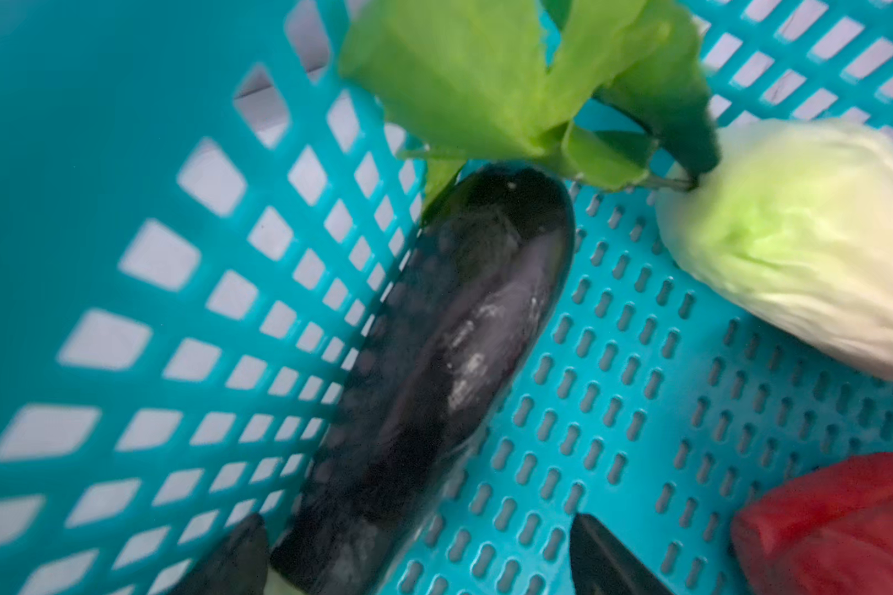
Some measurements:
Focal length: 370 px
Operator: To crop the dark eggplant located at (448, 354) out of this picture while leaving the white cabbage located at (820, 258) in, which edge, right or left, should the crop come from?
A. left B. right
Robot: A. left
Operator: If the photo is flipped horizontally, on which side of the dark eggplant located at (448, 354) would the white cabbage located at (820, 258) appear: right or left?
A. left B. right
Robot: A. left
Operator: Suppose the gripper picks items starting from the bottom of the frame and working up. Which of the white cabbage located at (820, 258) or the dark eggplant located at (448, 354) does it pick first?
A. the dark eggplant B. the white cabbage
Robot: A. the dark eggplant
